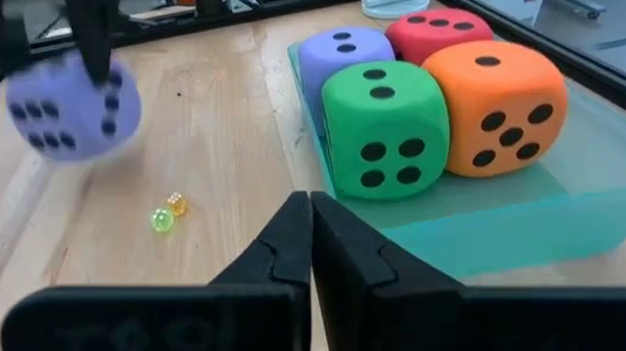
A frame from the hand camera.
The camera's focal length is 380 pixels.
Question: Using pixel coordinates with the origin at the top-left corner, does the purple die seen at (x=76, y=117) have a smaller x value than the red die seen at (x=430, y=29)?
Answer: yes

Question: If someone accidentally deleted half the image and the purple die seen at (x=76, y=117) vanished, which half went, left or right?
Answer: left

